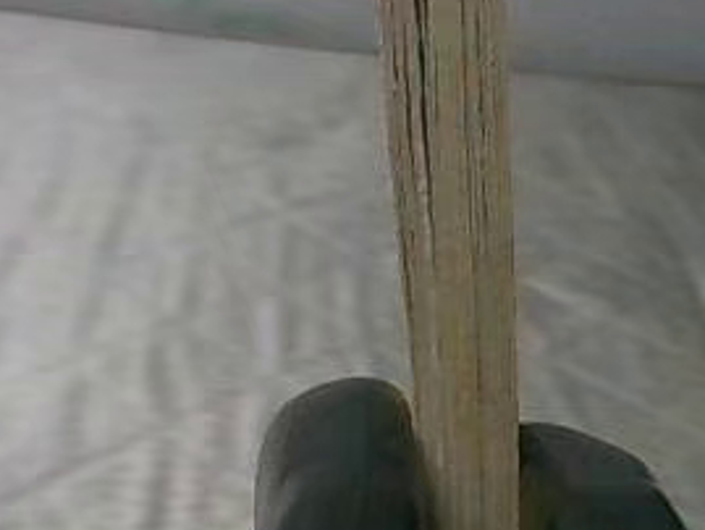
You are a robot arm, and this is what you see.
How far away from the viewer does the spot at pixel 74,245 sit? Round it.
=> Somewhere near 88 cm.
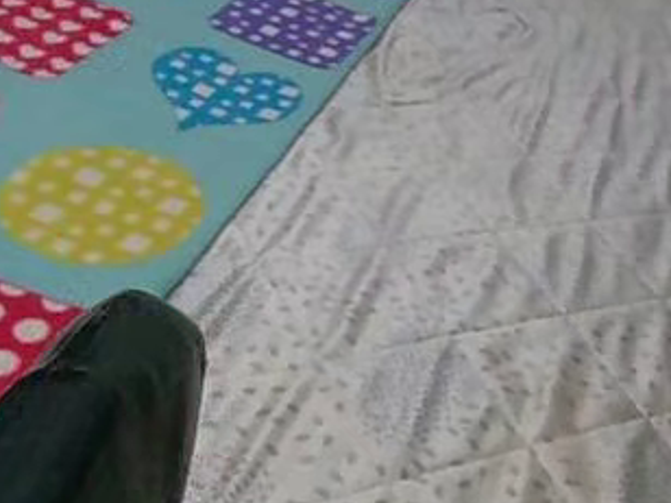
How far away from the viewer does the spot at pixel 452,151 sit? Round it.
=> Somewhere near 78 cm.
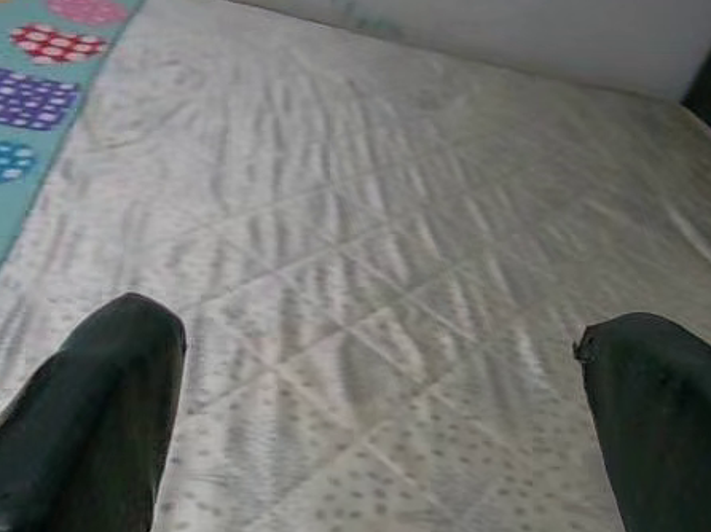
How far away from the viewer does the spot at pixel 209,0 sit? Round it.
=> Somewhere near 129 cm.
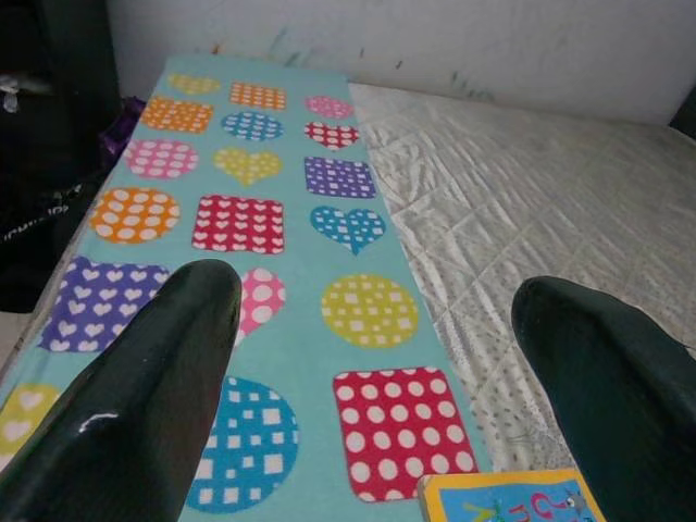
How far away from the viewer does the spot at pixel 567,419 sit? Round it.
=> Somewhere near 8 cm.
